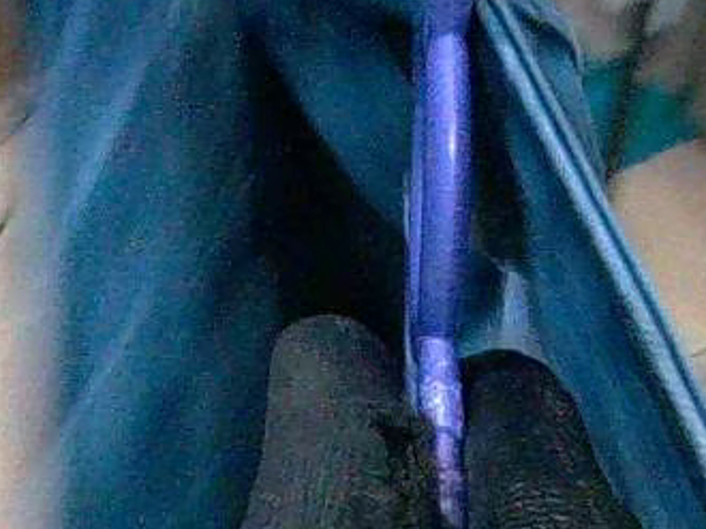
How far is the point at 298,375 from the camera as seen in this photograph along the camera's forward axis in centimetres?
8.1

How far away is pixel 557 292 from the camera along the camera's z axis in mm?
97

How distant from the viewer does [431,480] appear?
7.1 centimetres

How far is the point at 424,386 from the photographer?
8.4 cm

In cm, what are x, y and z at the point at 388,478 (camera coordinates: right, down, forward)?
(0.3, 1.7, 6.8)

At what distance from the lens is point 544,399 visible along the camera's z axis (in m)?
0.08

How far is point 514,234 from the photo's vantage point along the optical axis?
0.331 ft

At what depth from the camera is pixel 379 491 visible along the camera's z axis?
6.6 centimetres

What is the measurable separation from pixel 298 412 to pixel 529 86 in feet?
0.14

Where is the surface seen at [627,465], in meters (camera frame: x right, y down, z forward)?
(0.029, 0.022, 0.092)

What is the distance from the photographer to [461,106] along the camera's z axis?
0.302ft

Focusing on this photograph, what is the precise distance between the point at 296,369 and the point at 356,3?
52mm

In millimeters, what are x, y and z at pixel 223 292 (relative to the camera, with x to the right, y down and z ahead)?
(-19, 4, 124)

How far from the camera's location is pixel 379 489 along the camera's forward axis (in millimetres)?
67

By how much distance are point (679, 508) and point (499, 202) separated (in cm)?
3.9

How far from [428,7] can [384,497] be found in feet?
0.18

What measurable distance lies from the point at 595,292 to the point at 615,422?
1.4cm
